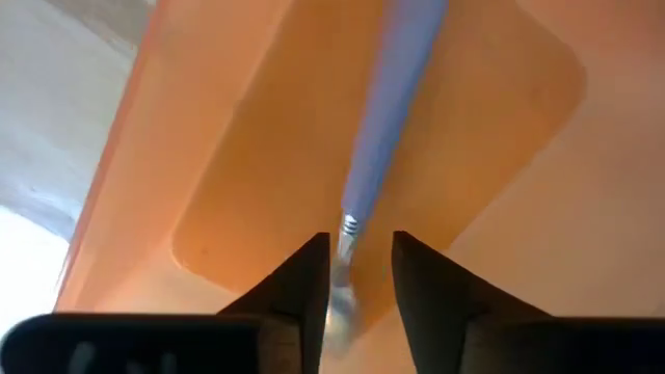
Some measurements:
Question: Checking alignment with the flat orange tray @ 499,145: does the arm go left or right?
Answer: Right

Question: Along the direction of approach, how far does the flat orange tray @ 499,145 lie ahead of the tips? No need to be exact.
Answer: 3 centimetres

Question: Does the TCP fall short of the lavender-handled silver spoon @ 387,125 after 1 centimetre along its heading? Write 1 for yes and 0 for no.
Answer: 1

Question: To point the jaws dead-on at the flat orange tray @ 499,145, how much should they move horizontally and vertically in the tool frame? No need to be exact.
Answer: Right 5 centimetres / up 3 centimetres

